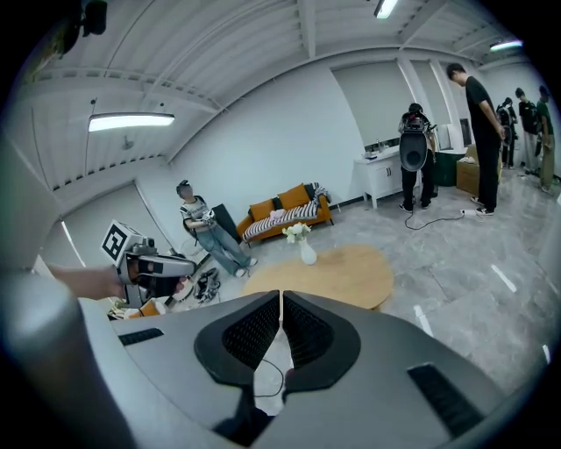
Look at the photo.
Q: Give me the range from the camera to the point at (x=311, y=178). No need to be exact.
A: 8 feet
Q: From the camera, how far is the point at (x=359, y=195)? No need to be exact.
A: 7 feet
Q: Which is nearer to us in this shot, the point at (x=351, y=231) or the point at (x=377, y=245)?
A: the point at (x=377, y=245)
Q: depth from camera for the point at (x=247, y=222)
No need to be exact.
A: 8 feet
Q: For the log: distance between the point at (x=377, y=245) and the point at (x=372, y=192)? No need to be exact.
A: 3 feet
Q: I want to know how far the point at (x=372, y=192) is from the camera. No need to be exact.
A: 6 feet
